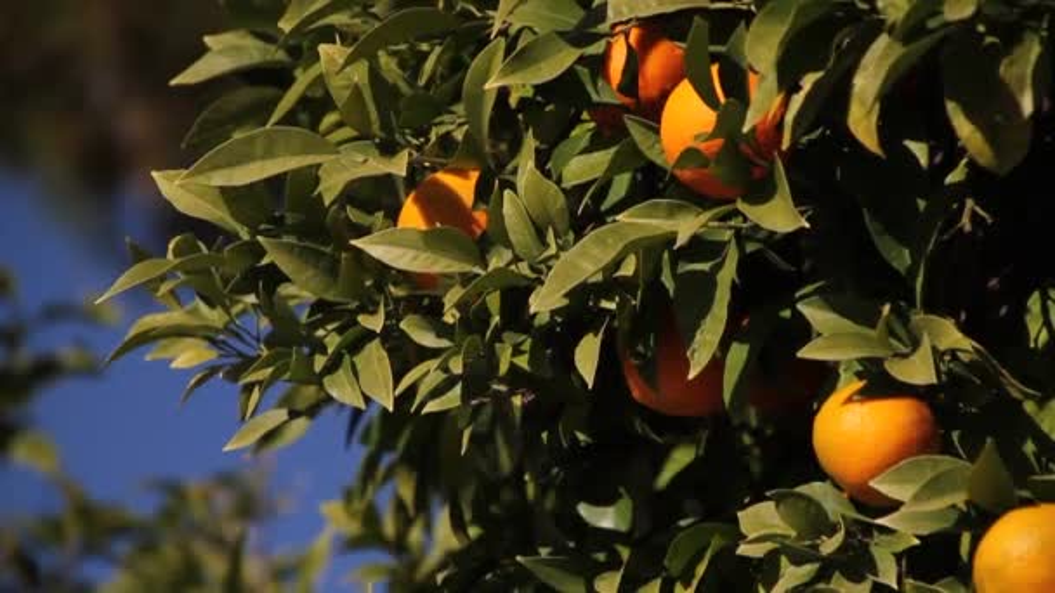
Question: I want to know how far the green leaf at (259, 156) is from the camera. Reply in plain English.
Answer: Along the camera's viewing axis, the green leaf at (259, 156) is 158.1 centimeters out.

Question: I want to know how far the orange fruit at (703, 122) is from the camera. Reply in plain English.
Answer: Along the camera's viewing axis, the orange fruit at (703, 122) is 148.5 centimeters out.

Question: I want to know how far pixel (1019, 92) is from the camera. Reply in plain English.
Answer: Along the camera's viewing axis, pixel (1019, 92) is 137.3 centimeters out.

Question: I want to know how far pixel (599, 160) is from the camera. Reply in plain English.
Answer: Along the camera's viewing axis, pixel (599, 160) is 157.3 centimeters out.

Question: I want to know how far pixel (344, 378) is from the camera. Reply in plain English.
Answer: Along the camera's viewing axis, pixel (344, 378) is 159.9 centimeters out.

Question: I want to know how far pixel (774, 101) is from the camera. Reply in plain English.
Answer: Along the camera's viewing axis, pixel (774, 101) is 142.8 centimeters out.

